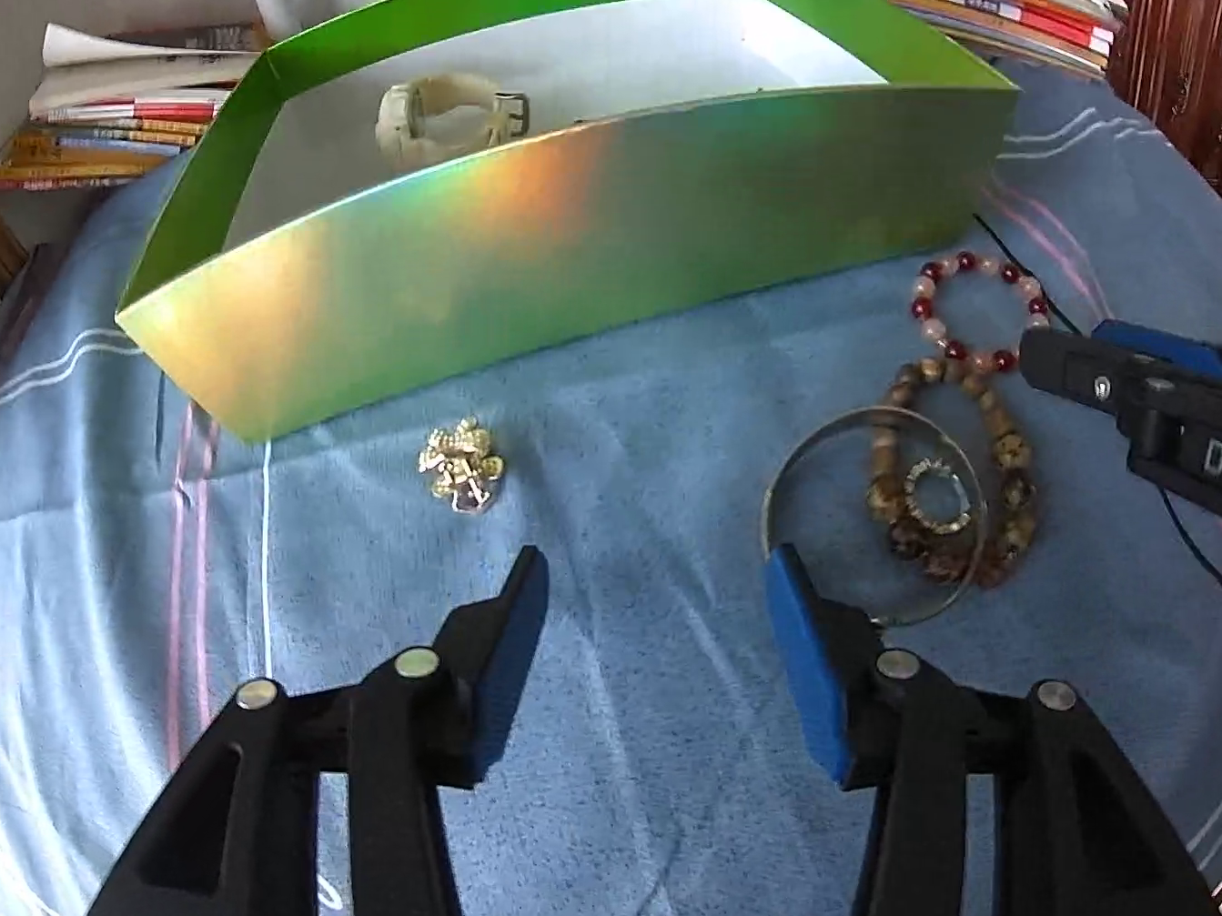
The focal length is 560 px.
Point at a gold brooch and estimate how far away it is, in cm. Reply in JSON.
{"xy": [459, 459], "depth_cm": 14.2}
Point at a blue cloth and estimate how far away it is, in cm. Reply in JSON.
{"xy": [656, 854], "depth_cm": 9.9}
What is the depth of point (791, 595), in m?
0.100
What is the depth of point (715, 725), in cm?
11.6
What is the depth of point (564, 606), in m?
0.132
